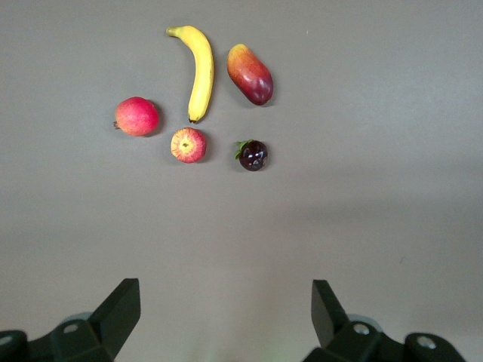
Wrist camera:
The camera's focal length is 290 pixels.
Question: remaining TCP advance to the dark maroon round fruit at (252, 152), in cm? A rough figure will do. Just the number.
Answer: 42

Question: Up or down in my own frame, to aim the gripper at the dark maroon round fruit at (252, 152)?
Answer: up

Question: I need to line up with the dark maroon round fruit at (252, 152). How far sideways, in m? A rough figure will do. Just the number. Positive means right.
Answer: +0.03

